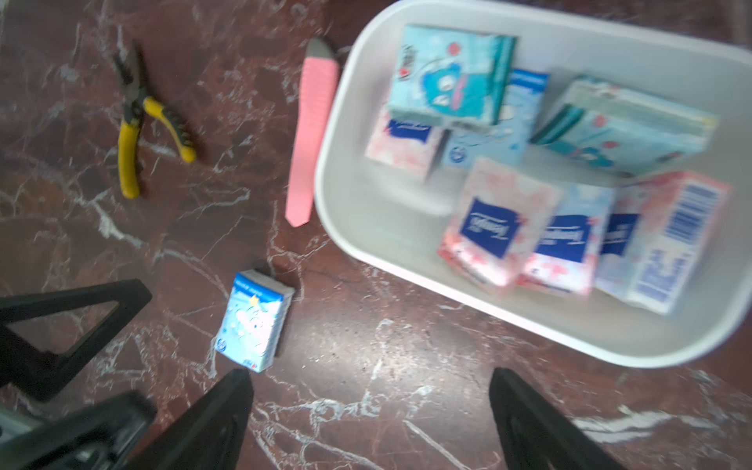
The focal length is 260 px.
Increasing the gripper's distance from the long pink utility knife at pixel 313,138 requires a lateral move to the right.
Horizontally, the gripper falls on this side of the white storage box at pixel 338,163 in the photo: right
